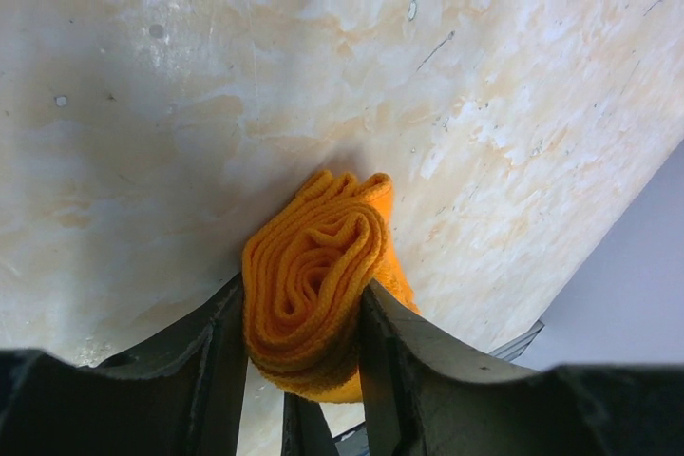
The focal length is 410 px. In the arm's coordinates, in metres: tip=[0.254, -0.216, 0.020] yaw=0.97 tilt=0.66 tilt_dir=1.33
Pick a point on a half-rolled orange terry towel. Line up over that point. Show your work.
Half-rolled orange terry towel: pixel (315, 256)
Spot straight below the gripper: (280, 261)
Gap right in the picture ≈ 0.000 m
Gap up in the picture ≈ 0.017 m
Picture right, in the arm's axes = (cos(yaw), sin(yaw)) = (cos(0.97), sin(0.97)) = (0.565, 0.825)
Picture up, in the arm's axes = (-sin(yaw), cos(yaw)) = (-0.825, 0.565)
Move = gap right × picture right + gap up × picture up = 0.000 × (0.565, 0.825) + 0.017 × (-0.825, 0.565) = (-0.014, 0.010) m
New position = tip + move = (0.254, -0.216) + (-0.014, 0.010) = (0.240, -0.206) m
Distance to move = √((-0.014)² + 0.010²) = 0.017 m
Lined up before the move (within 0.02 m)? 0.017 < 0.02, so yes
